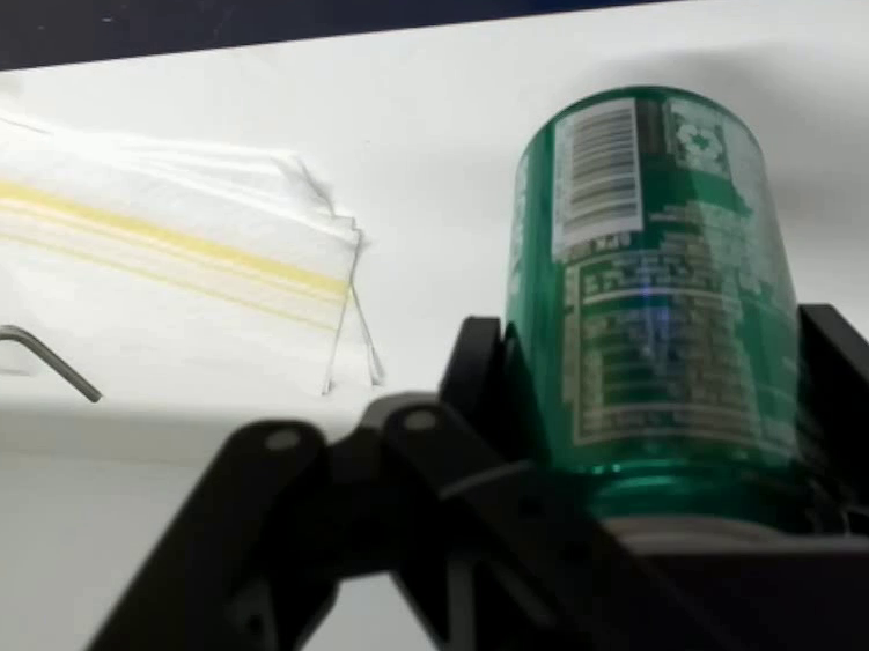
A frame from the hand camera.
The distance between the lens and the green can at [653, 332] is 13 centimetres.
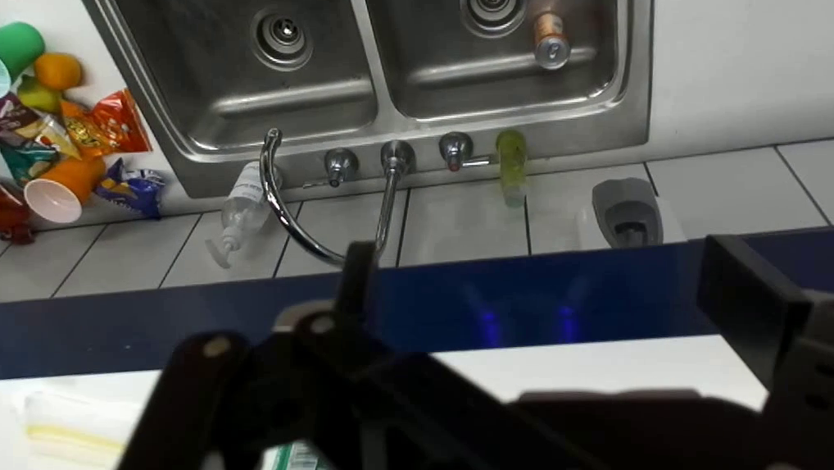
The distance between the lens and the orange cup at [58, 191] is 100 centimetres.
